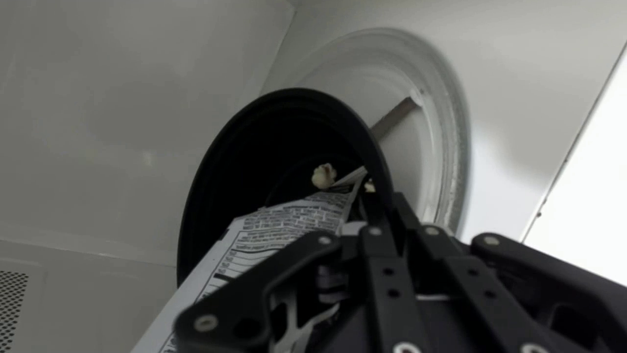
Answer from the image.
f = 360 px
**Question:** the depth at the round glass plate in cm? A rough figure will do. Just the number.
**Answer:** 28

